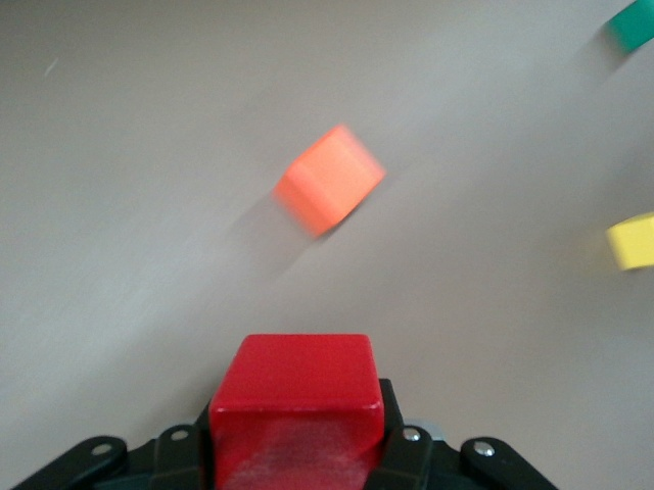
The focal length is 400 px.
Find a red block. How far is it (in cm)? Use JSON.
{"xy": [297, 403], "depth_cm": 10.6}
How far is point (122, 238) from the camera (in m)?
0.25
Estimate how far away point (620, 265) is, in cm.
42.8
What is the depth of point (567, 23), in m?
0.49
